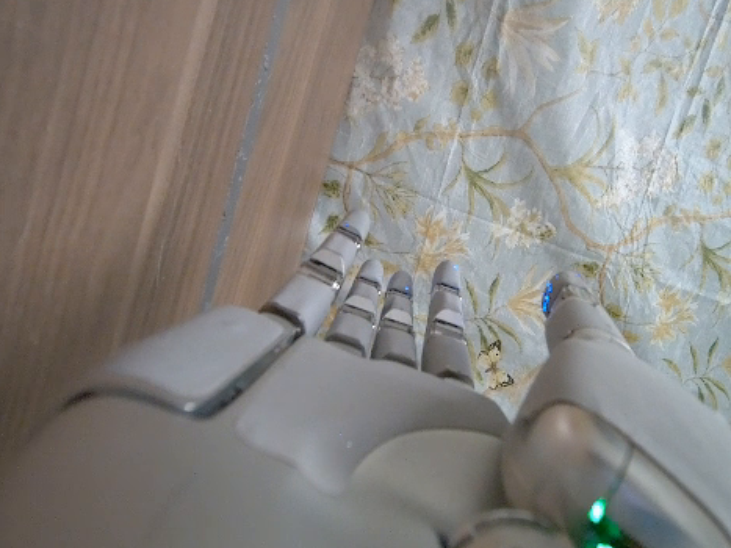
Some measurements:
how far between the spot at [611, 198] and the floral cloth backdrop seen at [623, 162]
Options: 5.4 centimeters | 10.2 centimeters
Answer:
5.4 centimeters
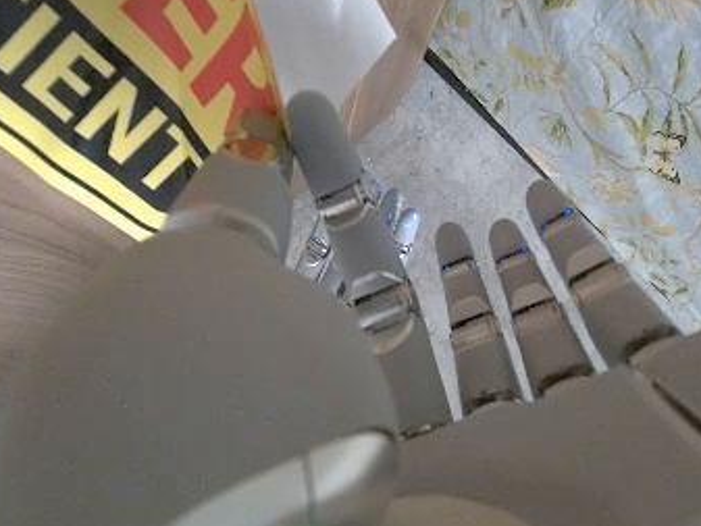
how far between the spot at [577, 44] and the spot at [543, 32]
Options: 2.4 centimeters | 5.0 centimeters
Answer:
5.0 centimeters
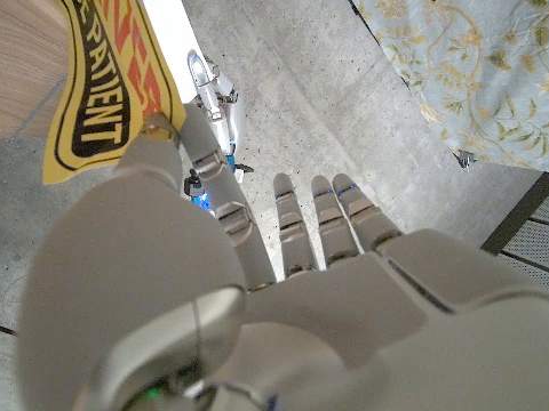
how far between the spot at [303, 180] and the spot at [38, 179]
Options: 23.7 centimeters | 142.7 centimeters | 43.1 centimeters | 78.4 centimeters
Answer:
78.4 centimeters
